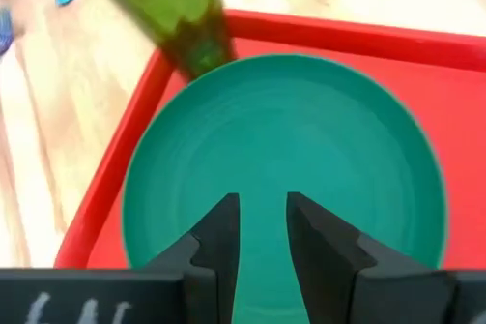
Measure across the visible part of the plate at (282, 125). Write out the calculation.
Physical span: about 24.9 cm
Edges: (127, 254), (419, 127)
Apparent span = sqrt((419 - 127)^2 + (254 - 127)^2) = 318 px
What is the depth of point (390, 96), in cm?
24.4
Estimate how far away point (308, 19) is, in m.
0.31
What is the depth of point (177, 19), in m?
0.23
